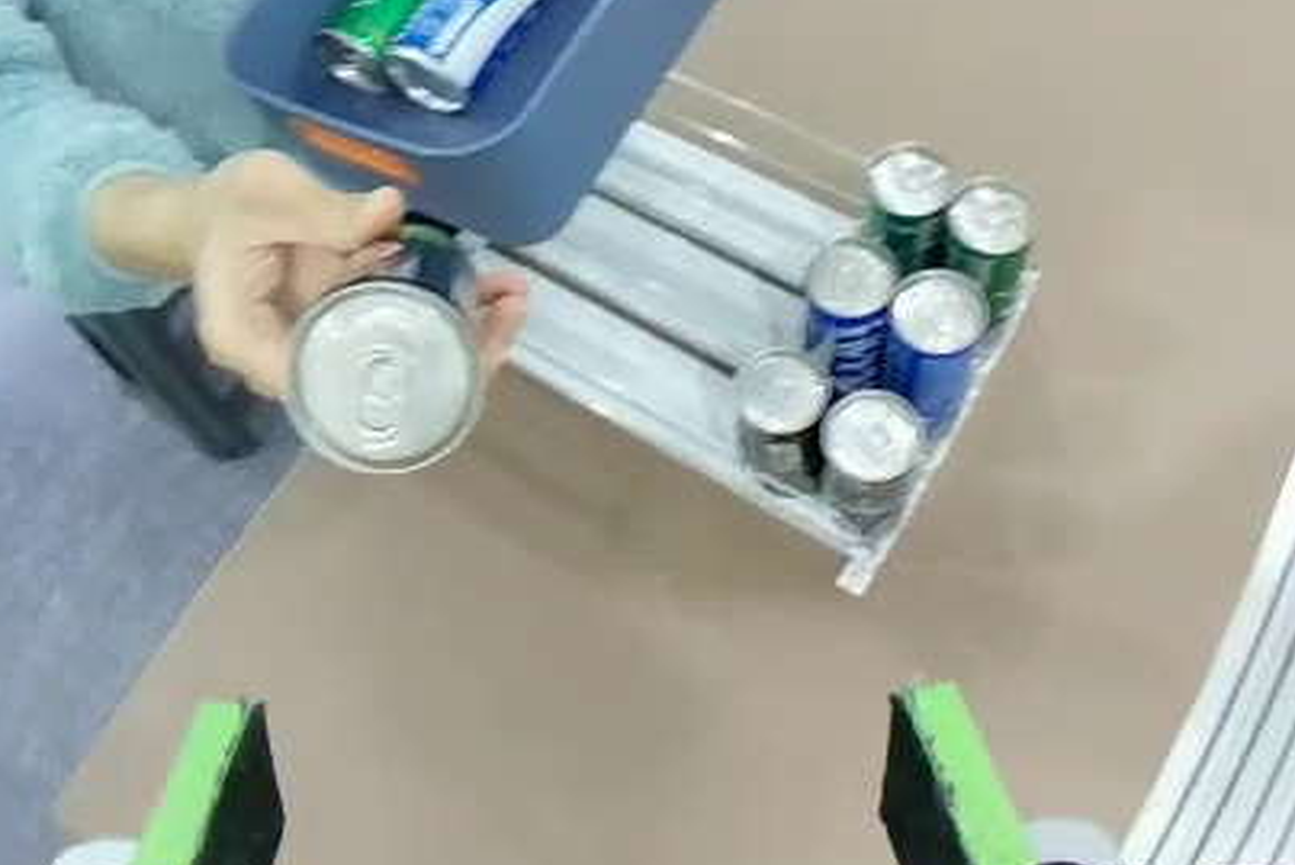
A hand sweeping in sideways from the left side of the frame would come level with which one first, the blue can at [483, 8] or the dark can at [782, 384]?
The blue can.
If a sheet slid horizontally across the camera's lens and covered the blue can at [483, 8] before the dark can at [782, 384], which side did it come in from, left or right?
Left.
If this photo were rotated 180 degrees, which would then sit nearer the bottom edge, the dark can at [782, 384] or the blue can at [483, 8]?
The blue can.
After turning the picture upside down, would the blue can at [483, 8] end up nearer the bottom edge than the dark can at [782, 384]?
Yes.
